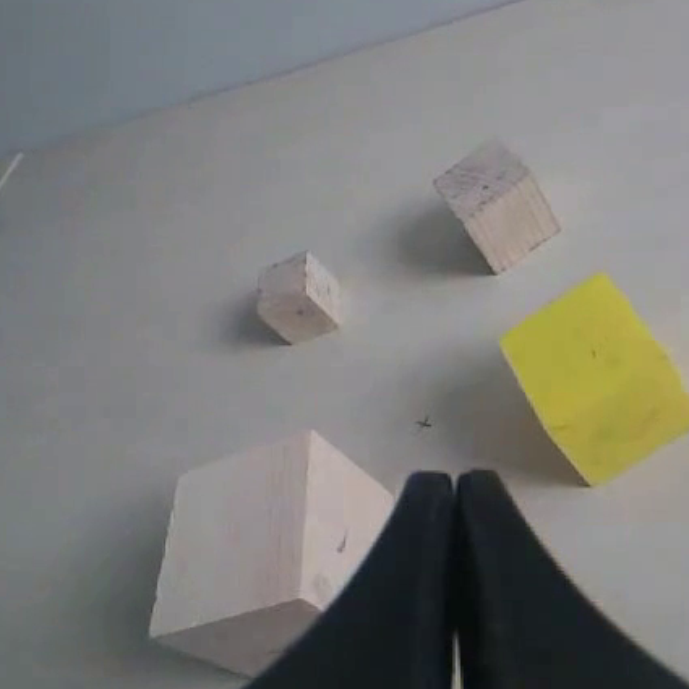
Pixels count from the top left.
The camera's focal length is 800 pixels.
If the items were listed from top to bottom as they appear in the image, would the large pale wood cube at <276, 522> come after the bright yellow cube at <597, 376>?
yes
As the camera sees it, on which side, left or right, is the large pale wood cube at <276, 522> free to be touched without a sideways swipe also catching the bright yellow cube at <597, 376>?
left
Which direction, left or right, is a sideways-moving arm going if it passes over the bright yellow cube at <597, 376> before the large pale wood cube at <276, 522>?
left
